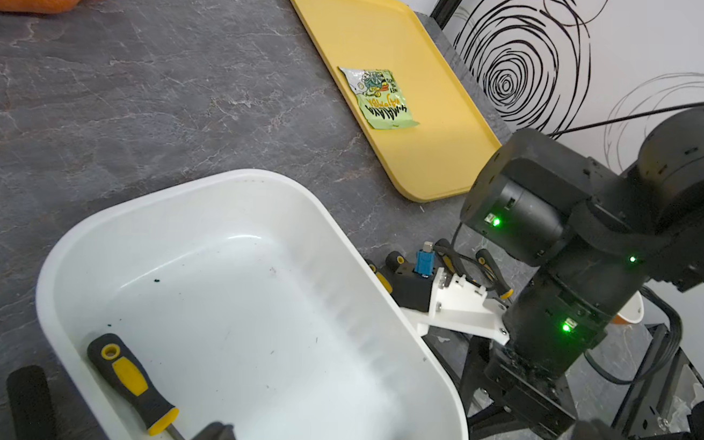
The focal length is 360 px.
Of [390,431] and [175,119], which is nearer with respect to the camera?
[390,431]

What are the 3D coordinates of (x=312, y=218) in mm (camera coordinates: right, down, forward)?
(-29, 0, 299)

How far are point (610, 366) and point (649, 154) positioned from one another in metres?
0.38

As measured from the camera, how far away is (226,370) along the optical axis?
0.827 feet

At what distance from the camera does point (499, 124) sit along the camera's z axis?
64.7 centimetres

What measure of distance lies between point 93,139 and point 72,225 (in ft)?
0.24

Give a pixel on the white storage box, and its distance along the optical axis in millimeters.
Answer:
(248,241), 304 millimeters

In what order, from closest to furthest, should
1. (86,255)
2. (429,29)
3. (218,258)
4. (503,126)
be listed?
(86,255)
(218,258)
(503,126)
(429,29)

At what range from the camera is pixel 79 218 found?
27.0 centimetres

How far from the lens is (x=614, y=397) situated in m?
0.41

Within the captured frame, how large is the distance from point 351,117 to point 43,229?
30.8 centimetres

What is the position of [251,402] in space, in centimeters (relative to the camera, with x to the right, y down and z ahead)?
(-6.5, 11.4, 24.8)

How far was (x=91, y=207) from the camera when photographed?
10.91 inches

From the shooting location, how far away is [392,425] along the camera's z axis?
0.915 feet

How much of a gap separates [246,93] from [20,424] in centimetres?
30.2

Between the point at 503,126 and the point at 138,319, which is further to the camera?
the point at 503,126

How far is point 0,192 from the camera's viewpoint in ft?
0.85

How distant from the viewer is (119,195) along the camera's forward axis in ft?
0.95
